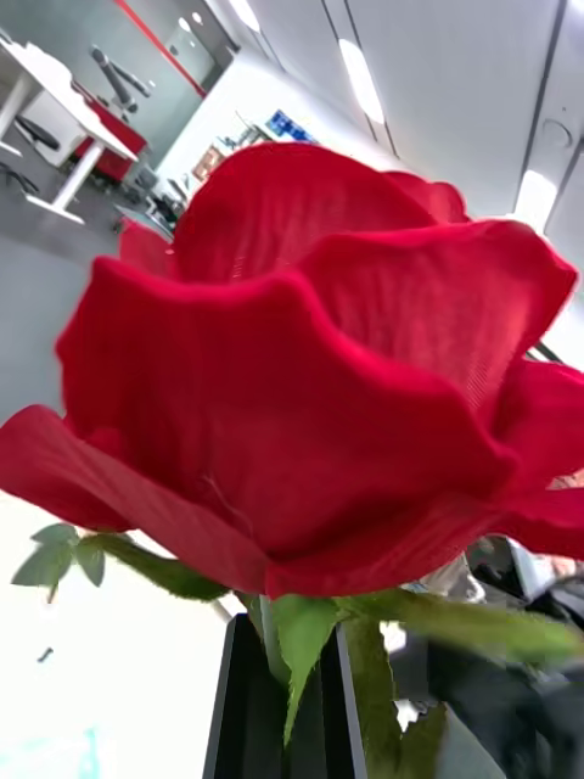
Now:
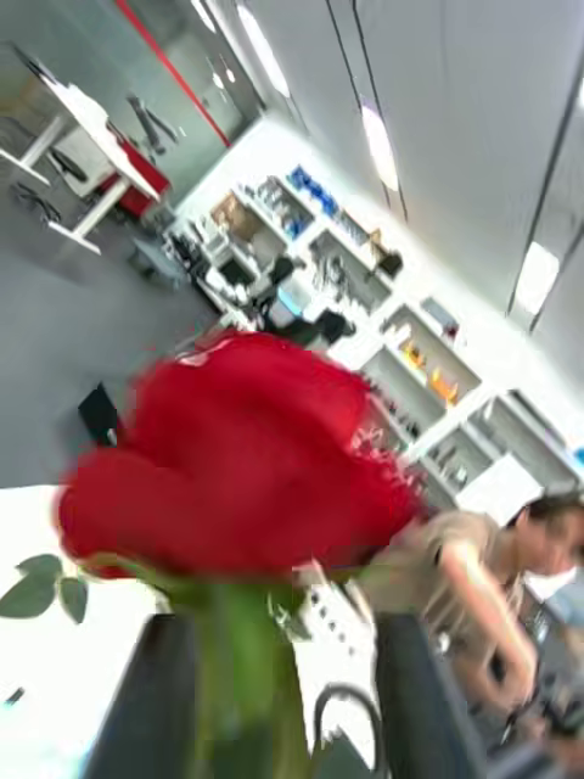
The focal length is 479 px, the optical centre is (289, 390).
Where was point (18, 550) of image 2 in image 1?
[30, 523]
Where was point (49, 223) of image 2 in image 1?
[26, 196]
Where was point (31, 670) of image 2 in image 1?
[56, 632]
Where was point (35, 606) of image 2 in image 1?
[53, 574]
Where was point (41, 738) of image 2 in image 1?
[74, 692]
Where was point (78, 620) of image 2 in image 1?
[97, 583]
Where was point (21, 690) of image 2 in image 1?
[50, 650]
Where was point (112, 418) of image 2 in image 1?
hidden
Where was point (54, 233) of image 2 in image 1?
[33, 206]
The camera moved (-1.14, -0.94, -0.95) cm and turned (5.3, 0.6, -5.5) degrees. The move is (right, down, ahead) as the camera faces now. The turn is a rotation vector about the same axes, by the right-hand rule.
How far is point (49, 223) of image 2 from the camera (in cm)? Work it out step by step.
In image 1: (26, 196)
Lens distortion: small
With the camera's turn undone = (26, 196) rotated by (-5.3, -0.6, 5.5) degrees = (46, 221)
Disparity in x = 46 - 49 = -3 px, too small to triangulate
Depth by eye ~ 421.4 cm
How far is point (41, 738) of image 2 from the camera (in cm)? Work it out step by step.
In image 1: (74, 692)
Lens distortion: too large to triangulate
Depth by eye ~ 41.2 cm
